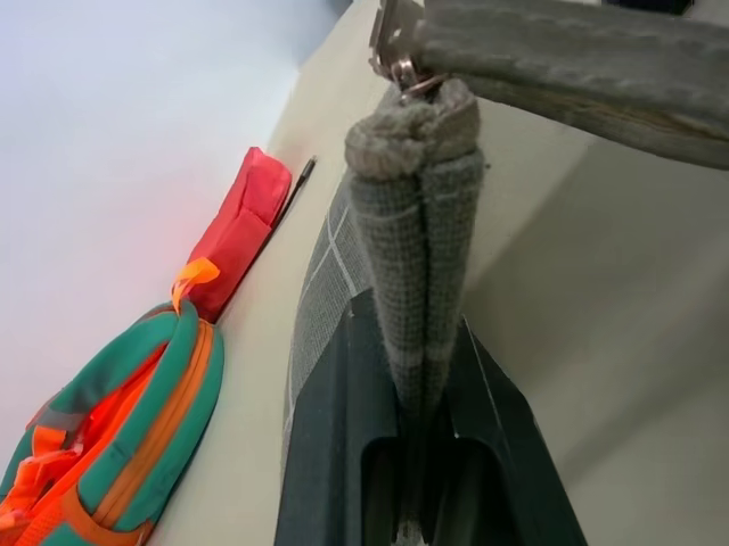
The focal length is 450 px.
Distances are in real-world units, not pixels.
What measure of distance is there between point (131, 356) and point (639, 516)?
421 mm

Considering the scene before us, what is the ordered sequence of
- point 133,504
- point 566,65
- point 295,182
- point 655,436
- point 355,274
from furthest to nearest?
1. point 295,182
2. point 133,504
3. point 355,274
4. point 655,436
5. point 566,65

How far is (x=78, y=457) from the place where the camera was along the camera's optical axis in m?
0.36

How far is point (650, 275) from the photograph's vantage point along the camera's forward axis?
0.321ft

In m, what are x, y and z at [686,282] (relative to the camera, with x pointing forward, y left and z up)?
(0.091, -0.067, -0.001)

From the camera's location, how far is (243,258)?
470 millimetres

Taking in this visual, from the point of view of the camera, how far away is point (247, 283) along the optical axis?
460 mm

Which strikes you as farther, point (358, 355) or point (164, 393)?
point (164, 393)

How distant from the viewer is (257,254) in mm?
474

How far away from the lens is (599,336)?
0.335 feet

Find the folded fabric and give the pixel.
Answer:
(420, 250)

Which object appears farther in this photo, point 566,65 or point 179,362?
point 179,362

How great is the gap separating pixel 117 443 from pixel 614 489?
361 millimetres

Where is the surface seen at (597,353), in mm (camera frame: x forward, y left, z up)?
(101, -54, -18)

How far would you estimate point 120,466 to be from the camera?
1.119 ft

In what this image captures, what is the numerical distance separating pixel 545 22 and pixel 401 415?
2.18 inches

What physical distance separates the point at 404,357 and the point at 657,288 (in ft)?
0.23

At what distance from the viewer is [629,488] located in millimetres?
82
